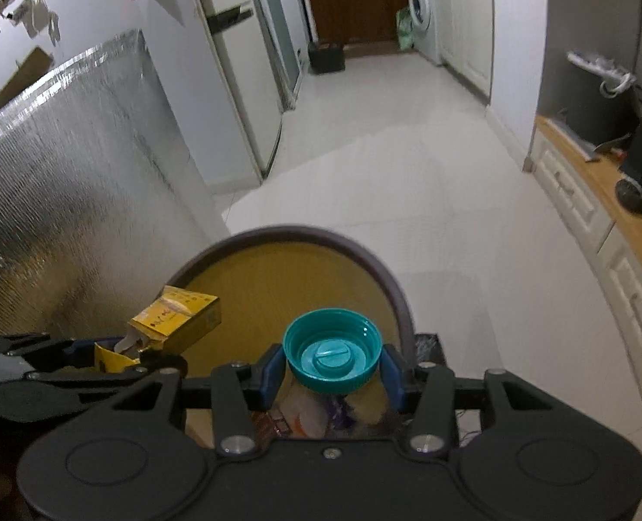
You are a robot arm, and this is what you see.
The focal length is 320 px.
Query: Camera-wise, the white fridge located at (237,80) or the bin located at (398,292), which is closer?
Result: bin
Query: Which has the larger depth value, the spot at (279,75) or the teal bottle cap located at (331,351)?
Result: spot at (279,75)
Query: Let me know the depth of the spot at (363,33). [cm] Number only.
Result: 235.1
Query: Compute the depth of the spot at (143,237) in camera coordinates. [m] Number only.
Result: 0.372
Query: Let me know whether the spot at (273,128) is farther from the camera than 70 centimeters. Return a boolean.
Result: True
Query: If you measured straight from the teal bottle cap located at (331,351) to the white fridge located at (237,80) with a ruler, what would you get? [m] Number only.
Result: 1.119
